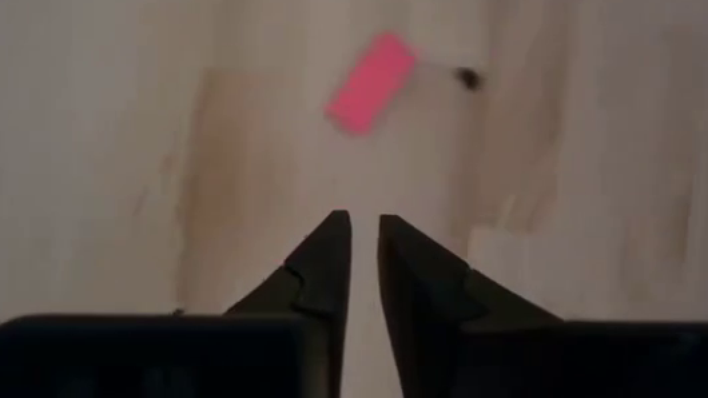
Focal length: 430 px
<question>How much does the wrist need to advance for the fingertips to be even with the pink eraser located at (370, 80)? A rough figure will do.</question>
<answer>0.11 m</answer>
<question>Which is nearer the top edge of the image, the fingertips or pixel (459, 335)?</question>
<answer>the fingertips</answer>
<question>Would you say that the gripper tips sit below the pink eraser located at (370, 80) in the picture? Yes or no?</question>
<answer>yes</answer>
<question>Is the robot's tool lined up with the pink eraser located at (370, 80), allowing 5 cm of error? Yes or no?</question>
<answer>yes</answer>
